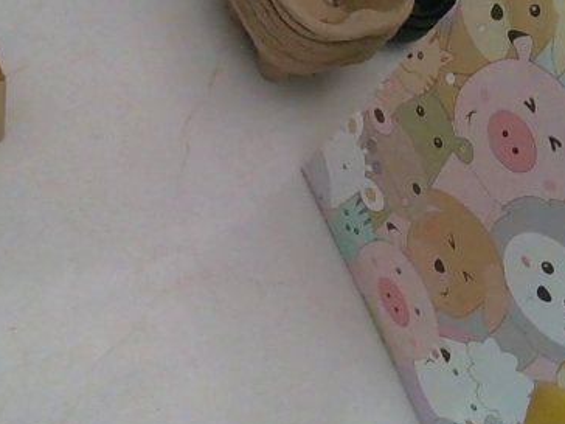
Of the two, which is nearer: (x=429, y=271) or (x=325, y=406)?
(x=429, y=271)

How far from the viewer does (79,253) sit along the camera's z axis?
31.6 cm

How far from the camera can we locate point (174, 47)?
392 millimetres

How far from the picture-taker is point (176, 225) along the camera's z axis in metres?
0.346

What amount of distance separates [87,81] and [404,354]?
245 millimetres

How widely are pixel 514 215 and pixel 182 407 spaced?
184mm

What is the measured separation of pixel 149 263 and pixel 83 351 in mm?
59

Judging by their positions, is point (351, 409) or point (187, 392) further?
point (351, 409)

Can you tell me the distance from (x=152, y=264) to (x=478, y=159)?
17.5cm

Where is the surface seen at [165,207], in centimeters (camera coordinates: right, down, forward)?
(-6.7, -0.3, 34.7)

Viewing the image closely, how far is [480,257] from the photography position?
285 mm

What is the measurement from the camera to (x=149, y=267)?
13.01 inches

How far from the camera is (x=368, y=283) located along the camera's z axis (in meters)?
0.366

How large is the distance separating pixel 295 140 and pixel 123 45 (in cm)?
12.6

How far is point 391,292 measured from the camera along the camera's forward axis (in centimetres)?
34.9

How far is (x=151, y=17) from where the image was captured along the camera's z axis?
39.3 cm

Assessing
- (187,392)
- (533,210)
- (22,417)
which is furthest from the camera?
(187,392)

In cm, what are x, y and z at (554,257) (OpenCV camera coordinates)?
(10.9, 1.8, 25.2)

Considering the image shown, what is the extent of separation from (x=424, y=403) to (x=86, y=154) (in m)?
0.237

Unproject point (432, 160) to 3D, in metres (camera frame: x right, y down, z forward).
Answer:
(0.071, -0.025, 0.295)

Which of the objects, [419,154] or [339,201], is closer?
[419,154]

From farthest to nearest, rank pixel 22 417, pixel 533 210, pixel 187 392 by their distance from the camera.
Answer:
pixel 187 392 → pixel 22 417 → pixel 533 210

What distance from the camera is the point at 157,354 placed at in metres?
0.315
